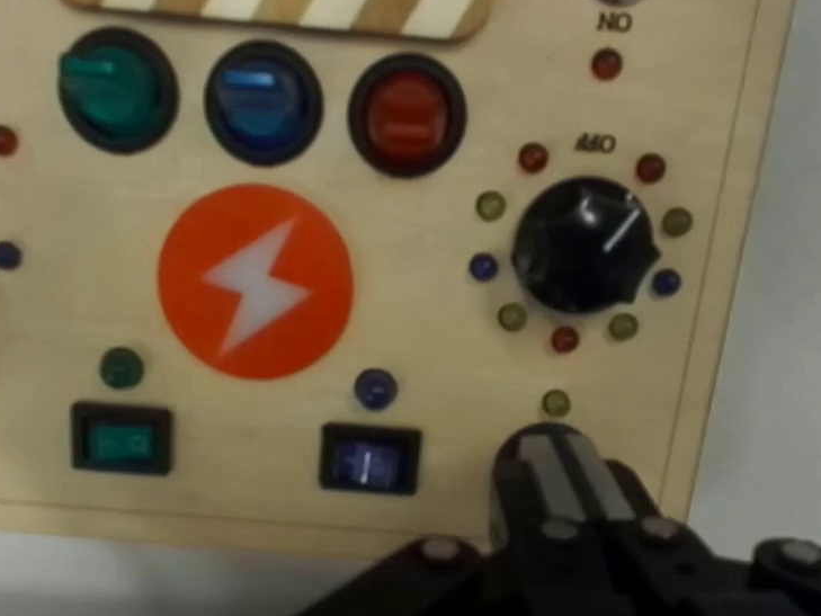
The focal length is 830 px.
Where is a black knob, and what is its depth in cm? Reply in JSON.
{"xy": [586, 246], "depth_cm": 14.6}
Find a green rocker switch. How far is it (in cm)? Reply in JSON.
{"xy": [121, 442], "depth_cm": 17.4}
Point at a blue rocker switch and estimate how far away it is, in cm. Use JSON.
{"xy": [371, 461], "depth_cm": 17.4}
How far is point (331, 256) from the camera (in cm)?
16.4
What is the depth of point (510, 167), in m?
0.16
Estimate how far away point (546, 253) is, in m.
0.15
